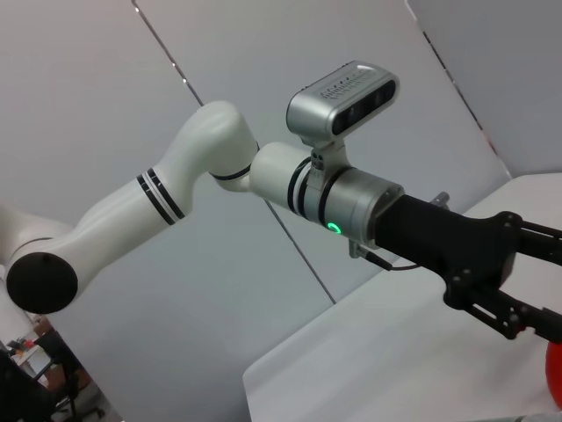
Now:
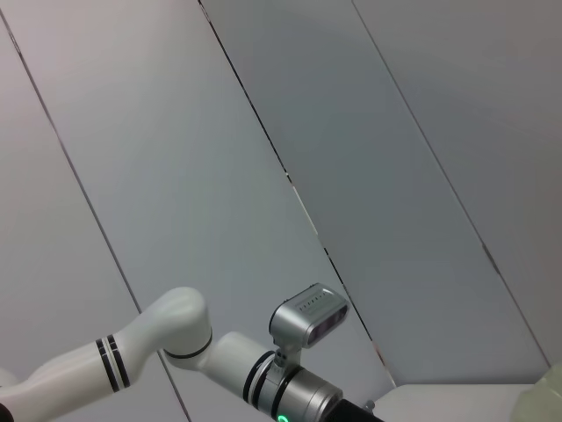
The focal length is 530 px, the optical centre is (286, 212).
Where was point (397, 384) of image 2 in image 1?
[513, 175]
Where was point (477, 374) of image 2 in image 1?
out of view
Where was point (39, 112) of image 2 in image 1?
out of view
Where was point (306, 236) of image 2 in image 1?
[395, 17]
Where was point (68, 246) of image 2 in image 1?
[128, 66]
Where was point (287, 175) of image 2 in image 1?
out of view
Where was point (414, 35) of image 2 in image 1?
out of view
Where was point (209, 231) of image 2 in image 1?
[278, 28]
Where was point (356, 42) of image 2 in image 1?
out of view
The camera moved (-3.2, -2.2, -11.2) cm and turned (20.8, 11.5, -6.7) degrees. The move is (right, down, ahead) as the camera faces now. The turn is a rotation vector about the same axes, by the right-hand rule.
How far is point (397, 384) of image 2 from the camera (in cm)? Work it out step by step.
Match in image 1: (513, 175)
Lens distortion: small
With the camera's turn undone = (513, 175) rotated by (-20.8, -11.5, 6.7) degrees = (394, 389)
Parallax in y = 389 - 384 = 5 px, too small to triangulate
Depth by eye: about 111.7 cm
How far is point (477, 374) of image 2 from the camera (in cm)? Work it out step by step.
Match in image 1: out of view, so can't triangulate
Depth by eye: about 90.5 cm
